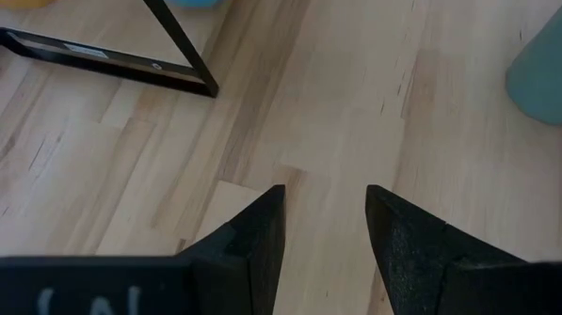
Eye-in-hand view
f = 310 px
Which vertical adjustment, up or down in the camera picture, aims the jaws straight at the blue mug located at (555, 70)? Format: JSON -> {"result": "up"}
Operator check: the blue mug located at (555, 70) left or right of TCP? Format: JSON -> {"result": "right"}
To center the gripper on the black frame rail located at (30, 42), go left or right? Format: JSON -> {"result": "left"}
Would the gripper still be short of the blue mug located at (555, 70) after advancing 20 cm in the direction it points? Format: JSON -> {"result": false}
